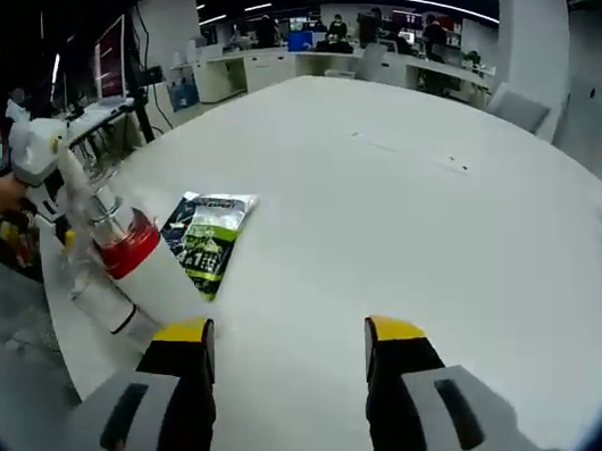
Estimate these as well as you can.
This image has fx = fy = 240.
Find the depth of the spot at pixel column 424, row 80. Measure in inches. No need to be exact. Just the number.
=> 87
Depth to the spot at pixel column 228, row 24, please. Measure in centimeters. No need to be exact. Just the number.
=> 359
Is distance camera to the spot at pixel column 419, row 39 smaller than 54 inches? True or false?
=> false
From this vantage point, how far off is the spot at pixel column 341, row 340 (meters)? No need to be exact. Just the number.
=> 0.18
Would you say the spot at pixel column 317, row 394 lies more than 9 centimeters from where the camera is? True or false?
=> true
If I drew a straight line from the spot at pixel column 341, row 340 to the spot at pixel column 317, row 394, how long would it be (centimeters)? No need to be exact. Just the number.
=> 5
